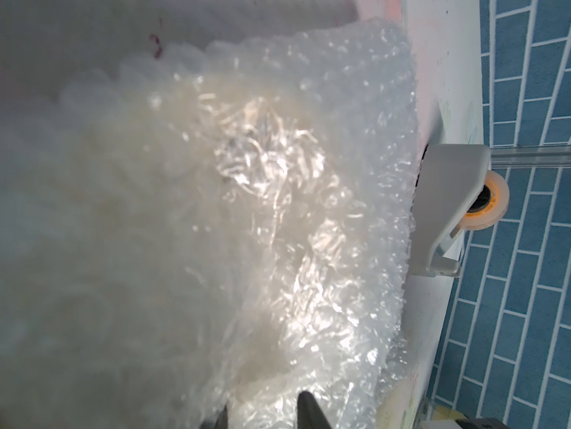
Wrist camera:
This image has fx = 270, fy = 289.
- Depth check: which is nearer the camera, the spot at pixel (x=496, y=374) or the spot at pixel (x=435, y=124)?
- The spot at pixel (x=435, y=124)
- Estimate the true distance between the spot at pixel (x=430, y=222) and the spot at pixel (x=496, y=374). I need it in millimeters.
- About 559 millimetres
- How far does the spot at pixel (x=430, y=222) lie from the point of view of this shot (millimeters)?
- About 246 millimetres
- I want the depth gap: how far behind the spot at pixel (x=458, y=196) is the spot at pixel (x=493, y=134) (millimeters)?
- About 381 millimetres
